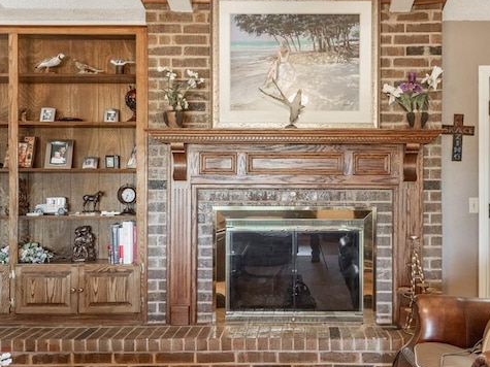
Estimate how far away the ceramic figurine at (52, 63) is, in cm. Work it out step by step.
Edge pixels: (36, 70), (65, 55)
Real span ≈ 22.7 cm
Apparent span = √((65 − 36)² + (70 − 55)²) = 33 px
Focal length ≈ 420 px
Depth = focal length × real span / apparent span = 420 × 22.7 / 33 = 288.9 cm
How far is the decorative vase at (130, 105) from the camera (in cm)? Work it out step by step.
Edge pixels: (130, 85), (130, 121)
Real span ≈ 25.3 cm
Apparent span = 121 − 85 = 36 px
Depth = focal length × real span / apparent span = 420 × 25.3 / 36 = 295.2 cm
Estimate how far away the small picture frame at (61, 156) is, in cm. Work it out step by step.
Edge pixels: (45, 154), (73, 154)
Real span ≈ 19.9 cm
Apparent span = 73 − 45 = 28 px
Depth = focal length × real span / apparent span = 420 × 19.9 / 28 = 298.5 cm
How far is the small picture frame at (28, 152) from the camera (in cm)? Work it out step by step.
Edge pixels: (28, 136), (25, 168)
Real span ≈ 22.4 cm
Apparent span = √((28 − 25)² + (168 − 136)²) = 32 px
Depth = focal length × real span / apparent span = 420 × 22.4 / 32 = 294.0 cm
